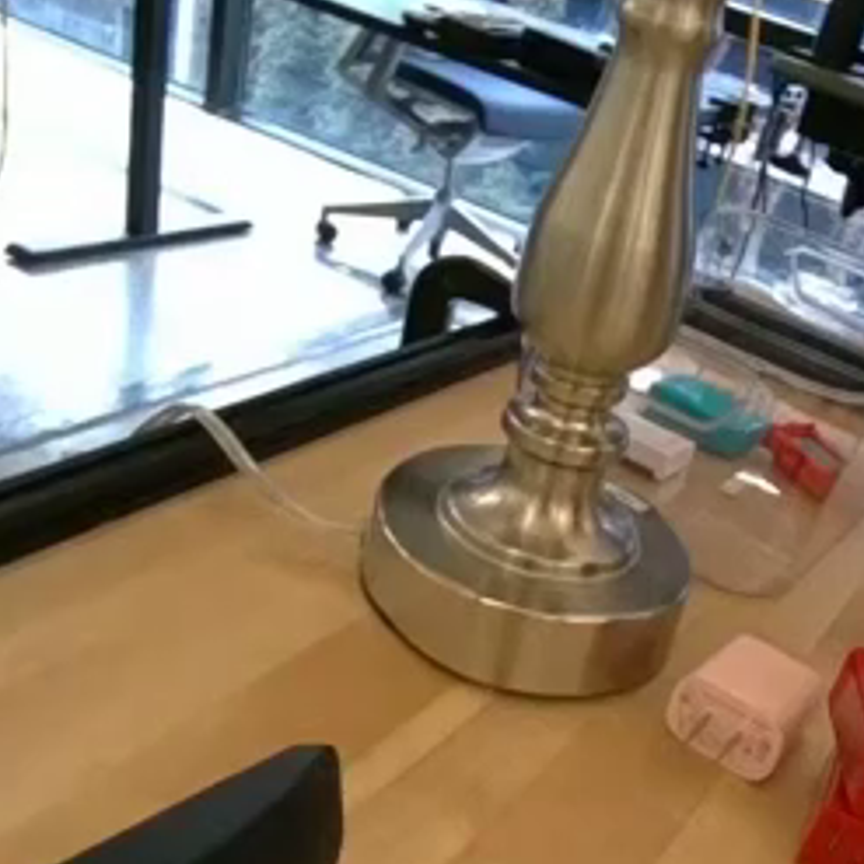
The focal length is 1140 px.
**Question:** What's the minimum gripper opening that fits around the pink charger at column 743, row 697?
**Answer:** 40 millimeters

